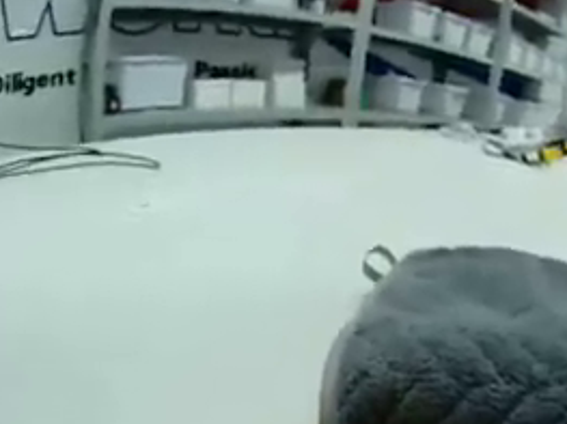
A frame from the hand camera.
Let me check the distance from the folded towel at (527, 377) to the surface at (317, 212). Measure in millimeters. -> 409 mm
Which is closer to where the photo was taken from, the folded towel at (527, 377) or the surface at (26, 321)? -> the folded towel at (527, 377)
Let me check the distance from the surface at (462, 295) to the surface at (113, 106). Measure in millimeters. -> 2475 mm
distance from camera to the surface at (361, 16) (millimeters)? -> 2562 mm
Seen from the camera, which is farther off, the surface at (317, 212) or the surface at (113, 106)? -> the surface at (113, 106)
